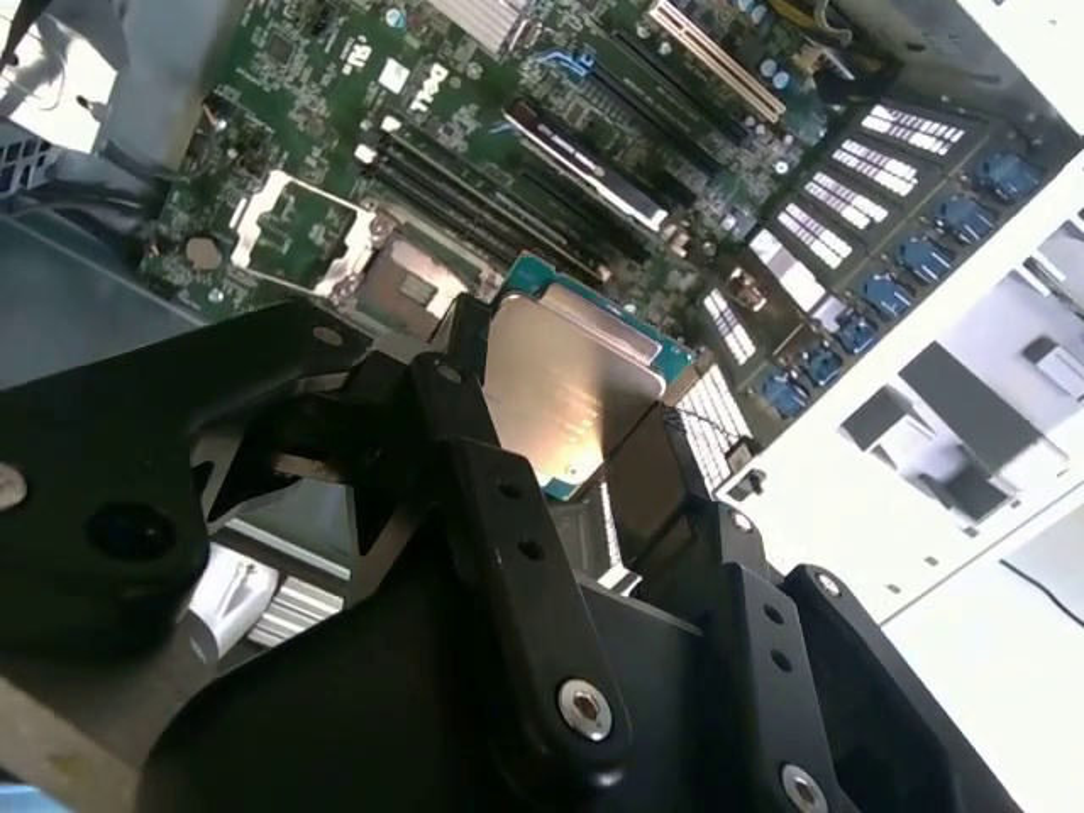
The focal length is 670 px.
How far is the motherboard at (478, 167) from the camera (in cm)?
37.3
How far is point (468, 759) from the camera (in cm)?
6.2
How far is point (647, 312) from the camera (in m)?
0.417
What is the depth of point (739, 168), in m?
0.371
